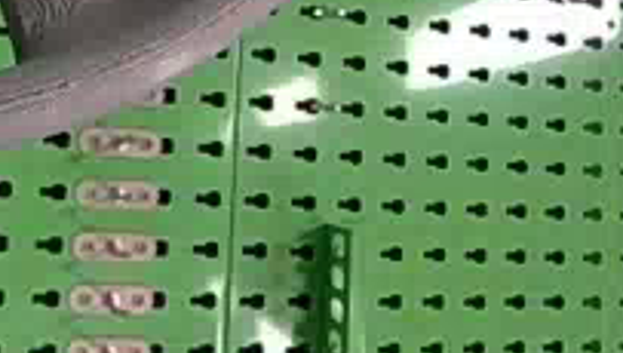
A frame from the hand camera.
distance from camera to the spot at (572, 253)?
789 mm.
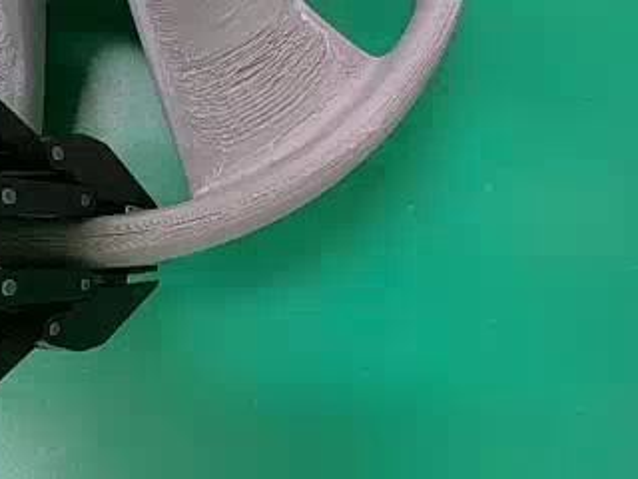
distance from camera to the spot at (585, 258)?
280 mm.
